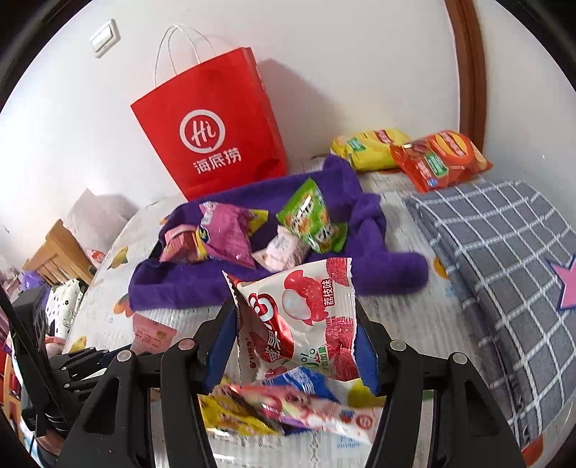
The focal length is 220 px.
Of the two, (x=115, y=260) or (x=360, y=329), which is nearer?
(x=360, y=329)

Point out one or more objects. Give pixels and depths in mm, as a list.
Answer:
- magenta packet [225, 238]: 265 mm
- green packet [311, 220]: 245 mm
- red-and-white packet [306, 324]: 94 mm
- red bag [212, 133]: 329 mm

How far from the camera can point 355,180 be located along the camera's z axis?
304mm

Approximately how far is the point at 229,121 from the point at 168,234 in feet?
0.686

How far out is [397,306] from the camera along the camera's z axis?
193 mm

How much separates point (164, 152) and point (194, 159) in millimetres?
68

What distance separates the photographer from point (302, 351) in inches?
3.73

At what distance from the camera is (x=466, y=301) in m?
0.157

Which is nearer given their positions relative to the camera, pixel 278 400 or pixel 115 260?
pixel 278 400

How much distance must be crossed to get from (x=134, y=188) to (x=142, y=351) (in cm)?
55.4

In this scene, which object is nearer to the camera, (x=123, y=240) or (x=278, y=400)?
(x=278, y=400)

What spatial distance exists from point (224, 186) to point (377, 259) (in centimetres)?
33.4

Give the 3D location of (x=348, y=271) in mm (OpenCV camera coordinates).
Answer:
(24, 12, 93)

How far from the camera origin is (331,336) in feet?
0.303

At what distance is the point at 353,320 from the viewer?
0.297 feet

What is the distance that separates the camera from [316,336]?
93mm

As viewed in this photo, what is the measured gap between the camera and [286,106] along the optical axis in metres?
0.404

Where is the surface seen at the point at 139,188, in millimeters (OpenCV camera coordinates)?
(-450, -168, 527)
